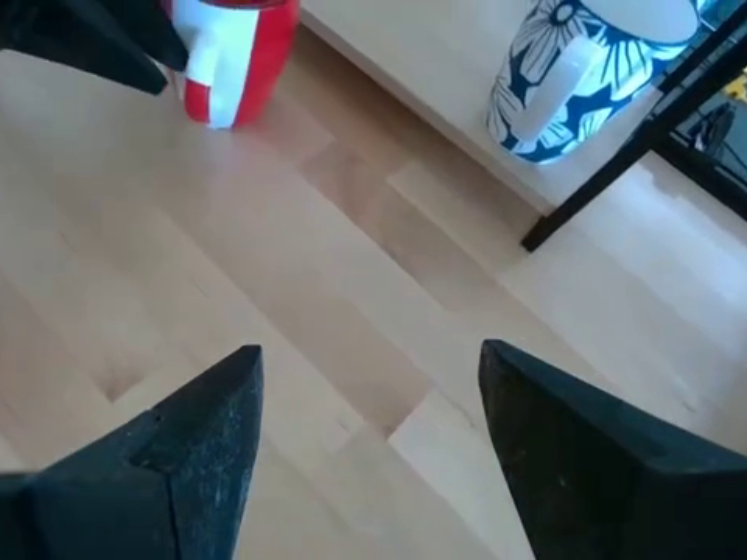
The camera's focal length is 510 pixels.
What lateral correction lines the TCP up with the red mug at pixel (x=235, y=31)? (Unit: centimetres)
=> 6.1 cm to the left
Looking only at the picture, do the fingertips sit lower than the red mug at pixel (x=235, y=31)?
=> Yes
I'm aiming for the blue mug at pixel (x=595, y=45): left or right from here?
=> Right
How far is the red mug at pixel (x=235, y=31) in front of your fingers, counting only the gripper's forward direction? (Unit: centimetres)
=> Approx. 21.4 cm
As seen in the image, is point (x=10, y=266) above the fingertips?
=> Yes
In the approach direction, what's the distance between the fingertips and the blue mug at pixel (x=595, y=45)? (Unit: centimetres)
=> Approx. 19.0 cm
